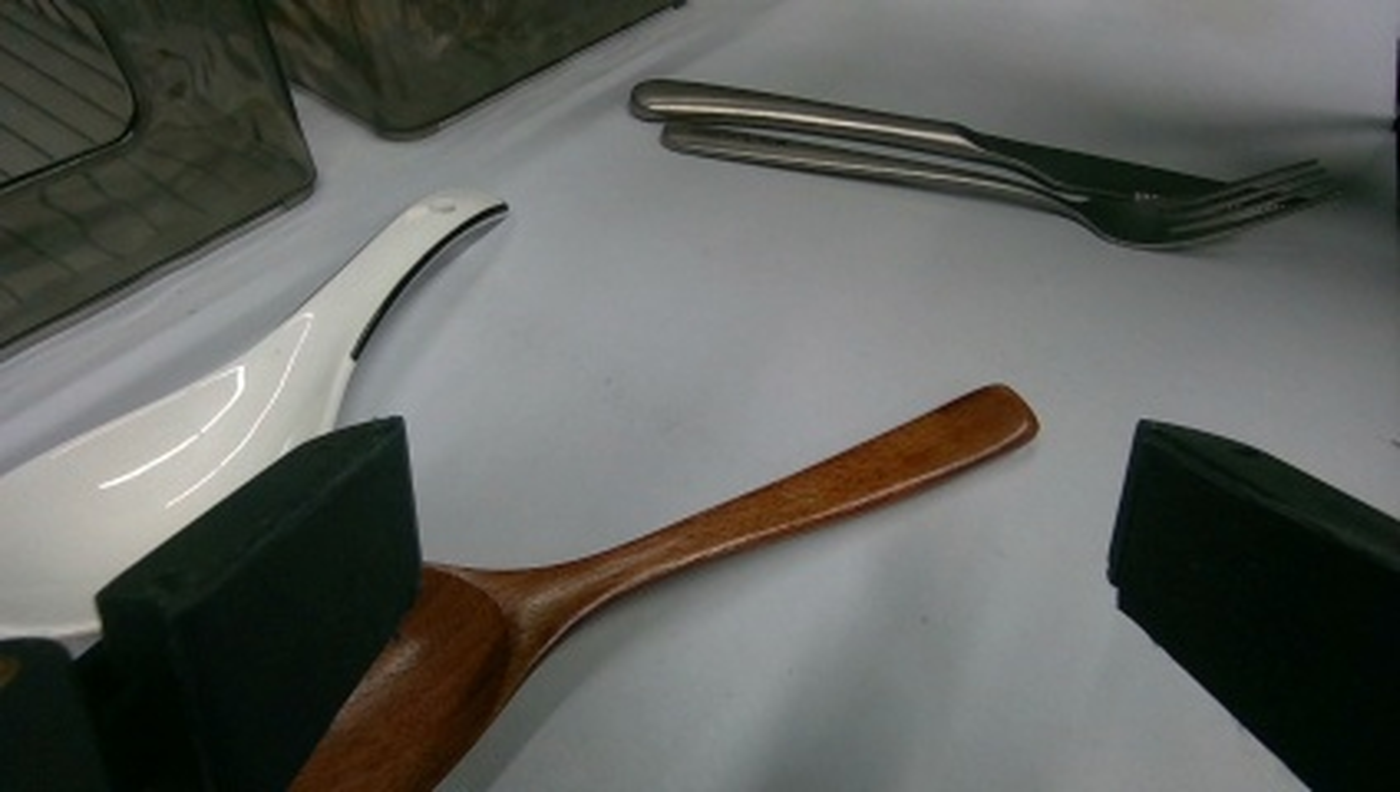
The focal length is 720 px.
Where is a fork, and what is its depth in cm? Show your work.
Location: (668, 100)
Edges: (632, 92), (1211, 193)
Span in pixels = √((1211 - 632)² + (193 - 92)²) = 588 px
Physical span ≈ 18.7 cm
Depth = focal length · physical span / span in pixels = 720 · 18.7 / 588 = 22.9 cm
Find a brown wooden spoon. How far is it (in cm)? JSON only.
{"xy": [487, 618], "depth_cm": 11.4}
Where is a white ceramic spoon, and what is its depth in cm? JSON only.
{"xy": [123, 486], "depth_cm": 12.0}
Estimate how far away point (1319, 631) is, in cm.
6.0
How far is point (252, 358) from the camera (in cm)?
13.9
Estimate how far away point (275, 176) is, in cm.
17.5
